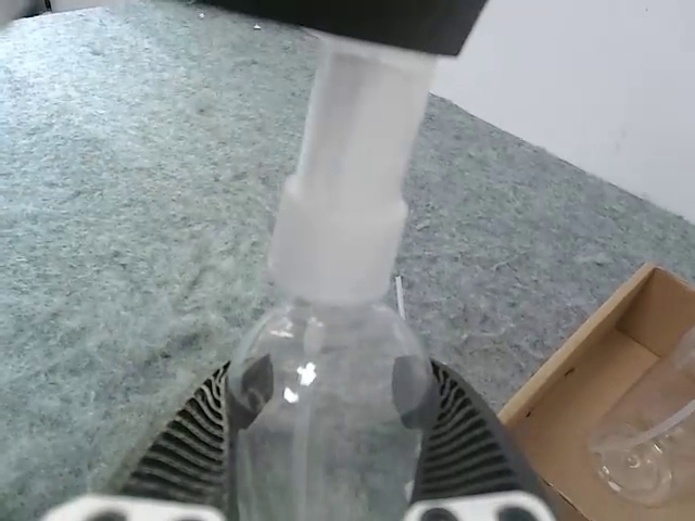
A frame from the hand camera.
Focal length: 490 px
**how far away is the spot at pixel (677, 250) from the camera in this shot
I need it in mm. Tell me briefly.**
Looks like 382 millimeters.

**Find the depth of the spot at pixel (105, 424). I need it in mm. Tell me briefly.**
Its depth is about 221 millimeters.

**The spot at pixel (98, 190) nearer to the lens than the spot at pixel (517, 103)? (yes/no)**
yes

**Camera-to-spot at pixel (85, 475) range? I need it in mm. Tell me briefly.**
The spot at pixel (85, 475) sits about 204 millimeters away.

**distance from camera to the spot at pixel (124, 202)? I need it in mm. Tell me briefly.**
The depth is 332 millimeters.

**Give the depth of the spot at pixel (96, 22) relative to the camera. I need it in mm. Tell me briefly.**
It's roughly 552 millimeters from the lens.

